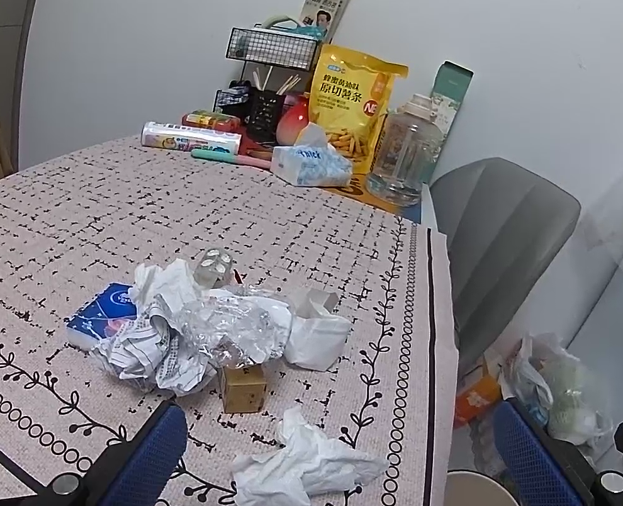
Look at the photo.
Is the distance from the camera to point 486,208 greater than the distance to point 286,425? Yes.
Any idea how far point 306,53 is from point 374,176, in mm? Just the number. 442
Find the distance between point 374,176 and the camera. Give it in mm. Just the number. 777
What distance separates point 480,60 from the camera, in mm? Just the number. 951
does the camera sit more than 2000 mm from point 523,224 No.
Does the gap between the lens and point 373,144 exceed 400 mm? Yes.
